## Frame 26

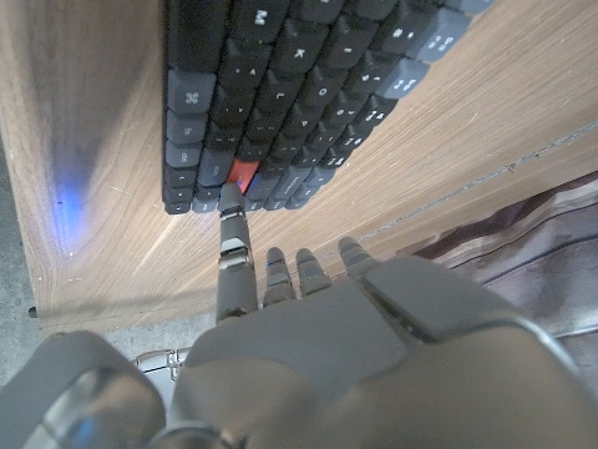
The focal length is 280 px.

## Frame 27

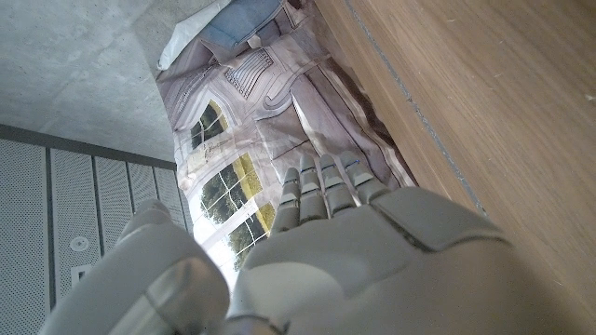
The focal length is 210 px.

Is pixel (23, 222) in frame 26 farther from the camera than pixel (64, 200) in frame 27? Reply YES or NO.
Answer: NO
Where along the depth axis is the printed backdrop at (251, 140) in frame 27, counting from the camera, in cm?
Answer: 76.2 centimetres
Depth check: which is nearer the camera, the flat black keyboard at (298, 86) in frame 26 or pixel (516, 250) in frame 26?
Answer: the flat black keyboard at (298, 86) in frame 26
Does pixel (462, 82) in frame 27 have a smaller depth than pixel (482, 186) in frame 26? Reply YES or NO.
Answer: YES
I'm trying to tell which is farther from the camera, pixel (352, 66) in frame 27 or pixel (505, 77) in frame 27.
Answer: pixel (352, 66) in frame 27
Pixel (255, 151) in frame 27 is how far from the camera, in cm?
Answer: 73.5 centimetres
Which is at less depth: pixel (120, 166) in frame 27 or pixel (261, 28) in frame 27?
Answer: pixel (261, 28) in frame 27
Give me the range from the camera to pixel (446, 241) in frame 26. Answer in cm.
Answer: 67.7 centimetres
